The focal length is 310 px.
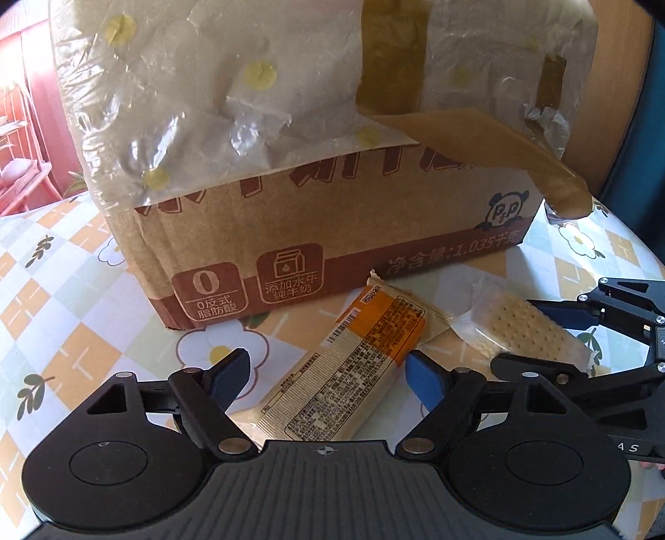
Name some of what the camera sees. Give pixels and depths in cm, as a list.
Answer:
- orange-labelled snack packet [353, 365]: 13.9 cm
- floral tablecloth [70, 315]: 17.6 cm
- cardboard box [333, 233]: 15.5 cm

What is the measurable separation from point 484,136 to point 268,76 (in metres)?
0.079

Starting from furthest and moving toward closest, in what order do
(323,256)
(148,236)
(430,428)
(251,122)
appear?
(323,256)
(148,236)
(251,122)
(430,428)

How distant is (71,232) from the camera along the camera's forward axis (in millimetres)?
237

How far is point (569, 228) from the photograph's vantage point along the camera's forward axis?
0.895 feet

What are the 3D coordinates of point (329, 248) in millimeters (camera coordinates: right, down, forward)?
(2, -17, 162)

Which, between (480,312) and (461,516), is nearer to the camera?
(461,516)

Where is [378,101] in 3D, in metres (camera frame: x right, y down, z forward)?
(0.020, -0.069, 0.105)

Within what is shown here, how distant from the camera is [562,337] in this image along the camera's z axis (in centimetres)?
15.7

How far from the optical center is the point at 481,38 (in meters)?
0.092

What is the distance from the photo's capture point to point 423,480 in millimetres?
48

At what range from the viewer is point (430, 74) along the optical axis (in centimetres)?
10.2

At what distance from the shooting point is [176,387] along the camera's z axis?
80 mm

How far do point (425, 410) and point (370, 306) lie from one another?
65 mm

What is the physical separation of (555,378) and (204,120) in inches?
7.32

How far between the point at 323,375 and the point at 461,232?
13.2 centimetres

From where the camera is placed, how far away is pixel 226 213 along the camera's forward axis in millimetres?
124

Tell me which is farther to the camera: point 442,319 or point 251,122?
point 442,319
